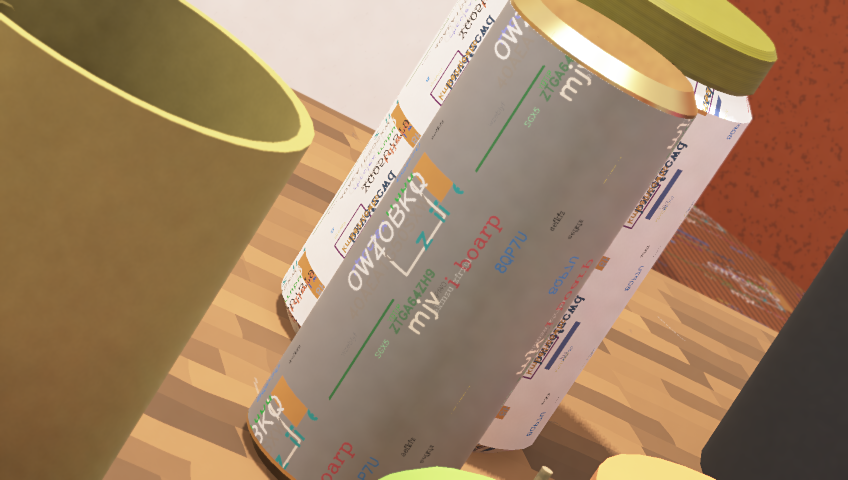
nearer the camera, point (699, 151) or point (783, 175) - Point (699, 151).
closer to viewer point (104, 410) vs point (648, 125) - Point (104, 410).
depth at point (753, 11) - 427 cm.
3D dist point (455, 429) to point (648, 125) - 9 cm.
point (455, 429) depth (from camera) - 62 cm.
lens-to-point (310, 449) distance - 62 cm.
true distance point (783, 175) to point (699, 151) - 359 cm.
